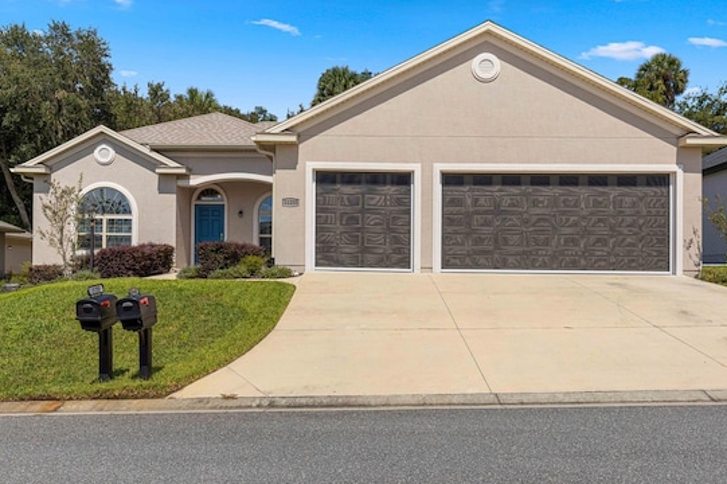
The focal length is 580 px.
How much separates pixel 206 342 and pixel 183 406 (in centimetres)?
271

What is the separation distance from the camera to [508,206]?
15.2m

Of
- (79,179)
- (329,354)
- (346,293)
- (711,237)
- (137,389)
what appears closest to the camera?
(137,389)

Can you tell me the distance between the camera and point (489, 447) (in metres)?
5.03

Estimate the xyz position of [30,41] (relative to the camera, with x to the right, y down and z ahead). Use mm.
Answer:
(-21461, -12929, 37233)

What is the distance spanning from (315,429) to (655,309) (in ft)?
26.1

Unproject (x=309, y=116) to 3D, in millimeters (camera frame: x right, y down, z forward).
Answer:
(-1400, -3258, 15185)

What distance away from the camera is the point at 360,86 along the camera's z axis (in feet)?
49.4

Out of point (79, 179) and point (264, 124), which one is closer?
point (79, 179)

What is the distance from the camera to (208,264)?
14.7m

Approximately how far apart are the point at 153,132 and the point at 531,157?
13050mm

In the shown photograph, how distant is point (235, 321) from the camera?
10033 mm

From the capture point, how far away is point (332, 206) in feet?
50.1

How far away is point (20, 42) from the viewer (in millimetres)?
37244

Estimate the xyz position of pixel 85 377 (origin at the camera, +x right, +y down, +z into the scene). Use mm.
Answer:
(-3560, 1729, 7341)

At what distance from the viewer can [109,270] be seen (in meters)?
16.0

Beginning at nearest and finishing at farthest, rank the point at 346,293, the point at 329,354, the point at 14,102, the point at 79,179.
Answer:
the point at 329,354 → the point at 346,293 → the point at 79,179 → the point at 14,102

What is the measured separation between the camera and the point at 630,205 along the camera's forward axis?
15.2 metres

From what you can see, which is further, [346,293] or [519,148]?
[519,148]

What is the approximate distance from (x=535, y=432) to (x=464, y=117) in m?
11.2

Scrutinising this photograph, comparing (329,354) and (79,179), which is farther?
(79,179)

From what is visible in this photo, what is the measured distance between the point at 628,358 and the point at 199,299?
7460mm

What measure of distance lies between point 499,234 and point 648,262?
12.7ft
